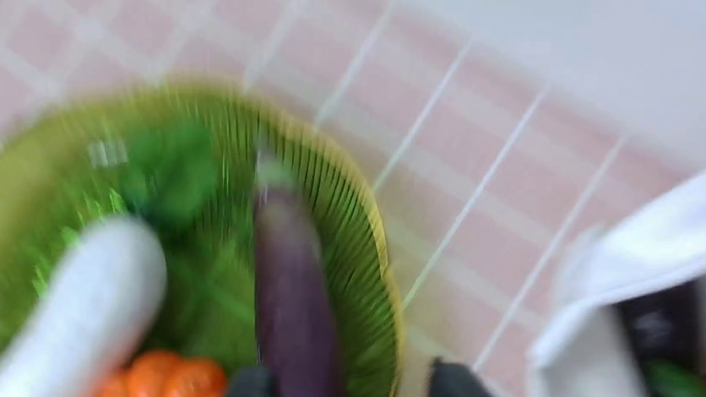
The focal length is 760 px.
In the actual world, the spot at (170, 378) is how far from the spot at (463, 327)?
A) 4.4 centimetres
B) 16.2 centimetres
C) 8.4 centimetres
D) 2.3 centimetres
B) 16.2 centimetres
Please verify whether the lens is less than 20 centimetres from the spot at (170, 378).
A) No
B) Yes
A) No
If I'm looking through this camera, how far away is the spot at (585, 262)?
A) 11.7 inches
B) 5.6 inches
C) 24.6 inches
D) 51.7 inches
A) 11.7 inches
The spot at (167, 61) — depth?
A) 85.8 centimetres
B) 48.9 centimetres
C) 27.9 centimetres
B) 48.9 centimetres
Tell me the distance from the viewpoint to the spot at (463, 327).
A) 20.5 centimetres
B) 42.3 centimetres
B) 42.3 centimetres
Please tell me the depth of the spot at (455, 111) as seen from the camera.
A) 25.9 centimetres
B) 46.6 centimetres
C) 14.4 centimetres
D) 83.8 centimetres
B) 46.6 centimetres
